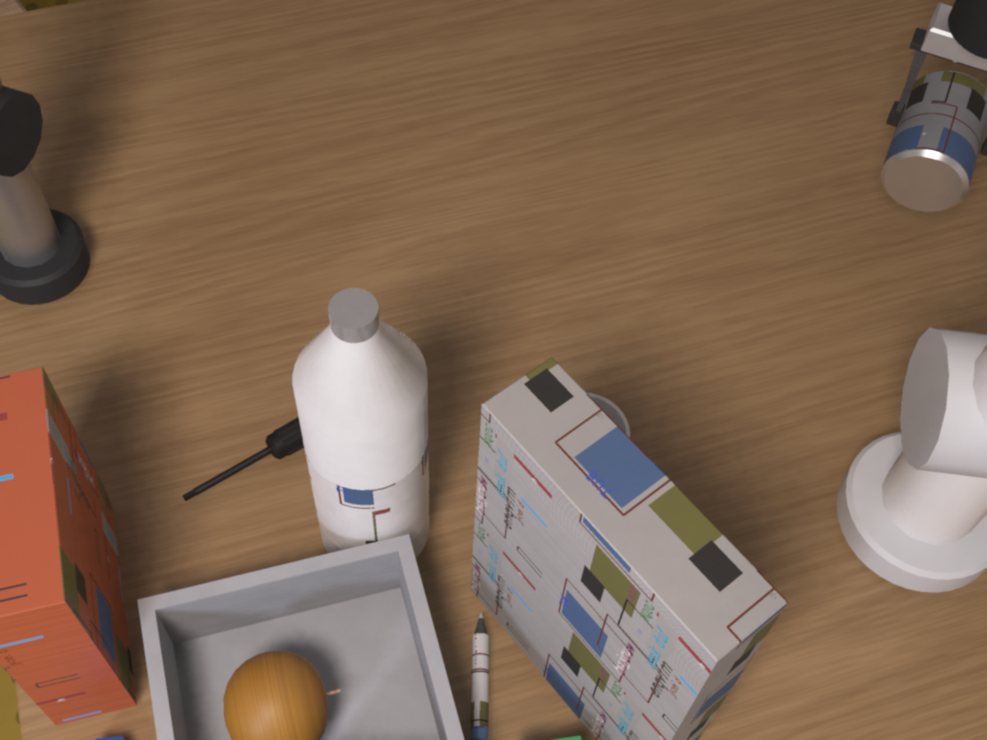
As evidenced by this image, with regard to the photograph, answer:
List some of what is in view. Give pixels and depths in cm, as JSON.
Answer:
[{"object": "box", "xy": [608, 567], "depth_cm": 71.0}, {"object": "marker", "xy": [479, 682], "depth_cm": 92.8}]

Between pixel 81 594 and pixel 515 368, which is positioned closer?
pixel 81 594

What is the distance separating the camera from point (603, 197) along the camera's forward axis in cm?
119.9

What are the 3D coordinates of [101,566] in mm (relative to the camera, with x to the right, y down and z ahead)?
(-283, 142, 894)

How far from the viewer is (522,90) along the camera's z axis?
1.270 meters

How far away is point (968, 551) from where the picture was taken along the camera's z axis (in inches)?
38.45

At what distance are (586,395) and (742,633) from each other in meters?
0.166

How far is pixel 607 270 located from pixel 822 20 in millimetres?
424

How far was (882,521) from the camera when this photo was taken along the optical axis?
0.988 metres

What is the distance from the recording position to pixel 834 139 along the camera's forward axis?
1251 millimetres

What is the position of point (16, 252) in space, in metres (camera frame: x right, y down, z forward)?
(-0.412, -0.101, 1.069)

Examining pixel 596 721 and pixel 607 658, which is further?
pixel 596 721

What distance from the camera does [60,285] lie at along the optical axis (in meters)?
1.095

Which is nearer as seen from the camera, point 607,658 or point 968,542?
point 607,658

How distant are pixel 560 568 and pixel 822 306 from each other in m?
0.482

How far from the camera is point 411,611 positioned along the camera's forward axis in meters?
0.913

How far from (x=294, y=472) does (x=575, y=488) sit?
1.270 ft

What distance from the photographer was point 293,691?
853 millimetres
